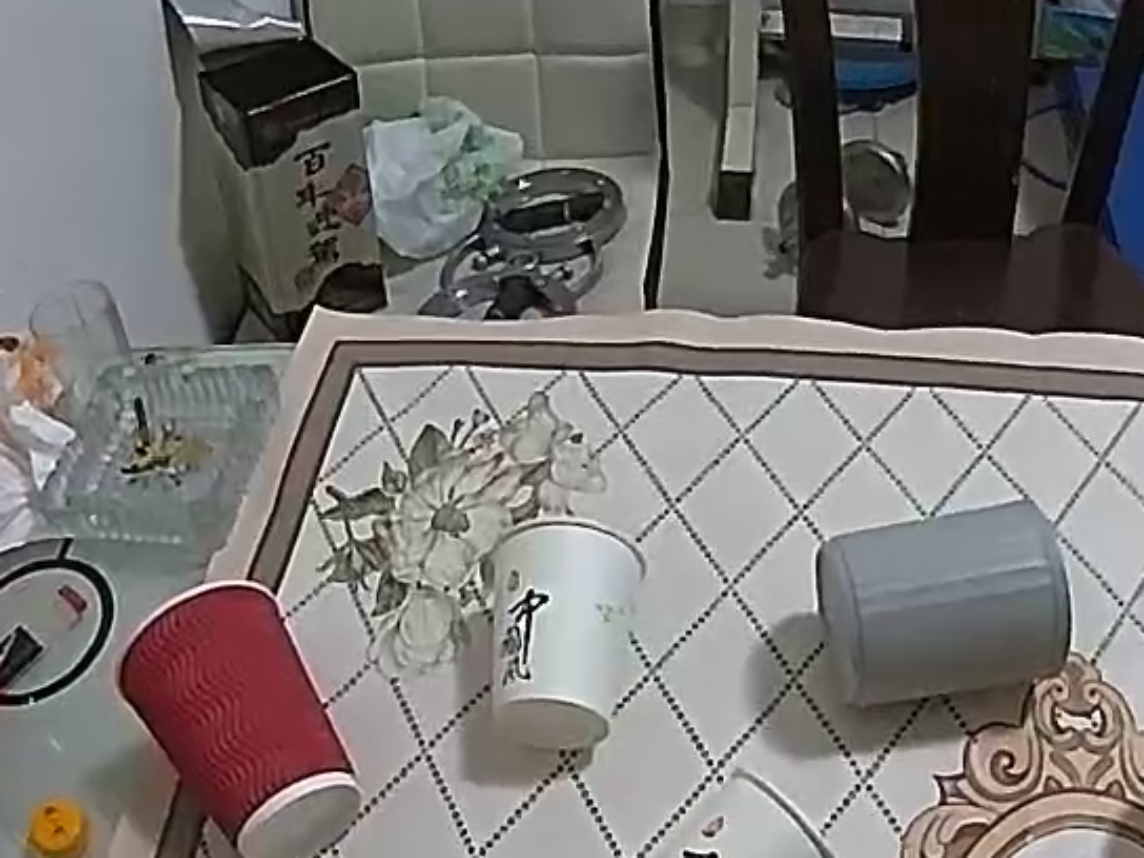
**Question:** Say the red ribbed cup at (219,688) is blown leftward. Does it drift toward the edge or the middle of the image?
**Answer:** The edge

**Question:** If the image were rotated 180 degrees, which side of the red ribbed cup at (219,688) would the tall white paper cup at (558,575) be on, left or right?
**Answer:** Left

